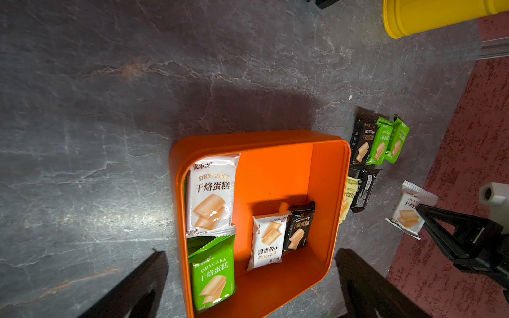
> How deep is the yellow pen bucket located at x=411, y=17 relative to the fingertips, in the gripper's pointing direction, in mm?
226 mm
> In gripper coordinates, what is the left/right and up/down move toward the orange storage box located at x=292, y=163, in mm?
right 53 mm, then down 27 mm
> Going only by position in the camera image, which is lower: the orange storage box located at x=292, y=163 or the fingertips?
the fingertips
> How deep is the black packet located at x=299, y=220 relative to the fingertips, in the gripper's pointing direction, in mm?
121 mm
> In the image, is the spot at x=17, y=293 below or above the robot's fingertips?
below
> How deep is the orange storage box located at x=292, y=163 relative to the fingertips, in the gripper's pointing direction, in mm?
148 mm
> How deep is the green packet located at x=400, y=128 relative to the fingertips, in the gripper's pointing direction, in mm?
258 mm
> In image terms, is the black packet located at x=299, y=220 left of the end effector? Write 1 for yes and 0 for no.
0
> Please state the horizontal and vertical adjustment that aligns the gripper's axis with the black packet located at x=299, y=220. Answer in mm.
right 65 mm, then down 95 mm
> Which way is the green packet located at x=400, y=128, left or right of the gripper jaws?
right
